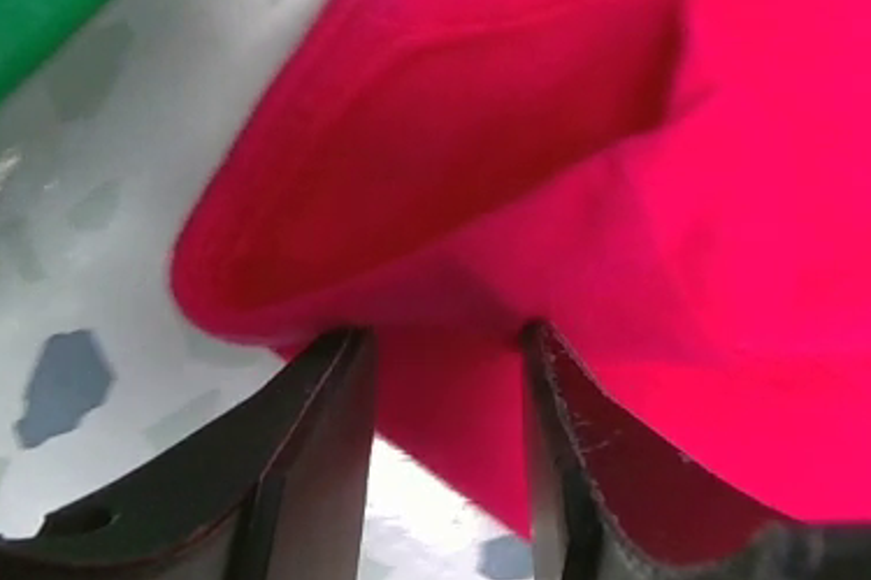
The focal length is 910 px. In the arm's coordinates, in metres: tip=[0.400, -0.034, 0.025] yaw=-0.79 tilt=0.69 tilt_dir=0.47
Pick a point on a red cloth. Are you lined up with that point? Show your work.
Red cloth: pixel (853, 93)
Spot straight below the gripper: (436, 327)
Error right in the image ≈ 0.078 m
Error up in the image ≈ 0.039 m
Image right, in the arm's axes = (cos(yaw), sin(yaw)) = (cos(-0.79), sin(-0.79)) = (0.704, -0.710)
Image up, in the arm's axes = (-sin(yaw), cos(yaw)) = (0.710, 0.704)
Move = error right × image right + error up × image up = 0.078 × (0.704, -0.710) + 0.039 × (0.710, 0.704) = (0.083, -0.028) m
New position = tip + move = (0.400, -0.034) + (0.083, -0.028) = (0.483, -0.062) m
Distance to move = √(0.083² + (-0.028)²) = 0.088 m
Lined up (within 0.02 m)? 0.088 ≥ 0.02, so no
